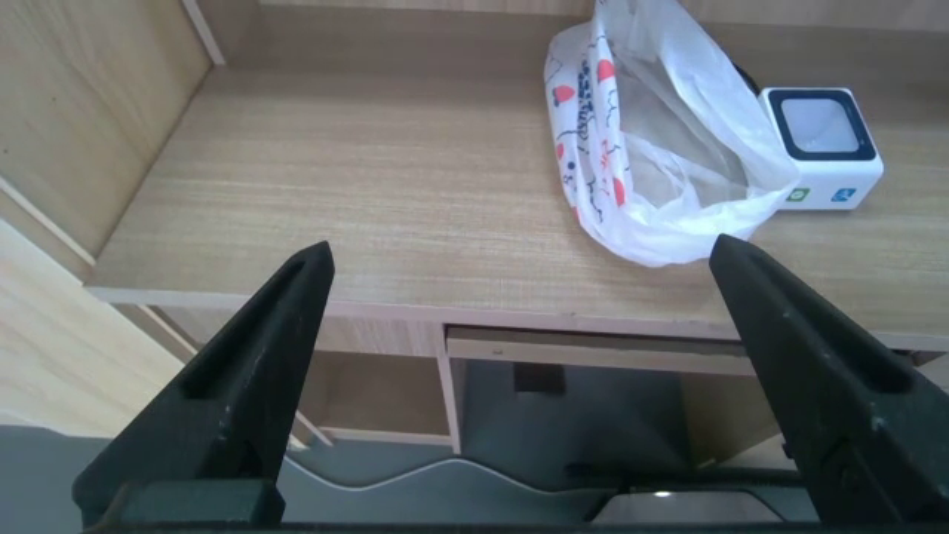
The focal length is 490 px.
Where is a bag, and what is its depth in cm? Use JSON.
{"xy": [653, 149], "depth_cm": 49.6}
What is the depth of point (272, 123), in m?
0.522
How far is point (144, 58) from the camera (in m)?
0.470
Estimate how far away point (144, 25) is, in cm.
46.7
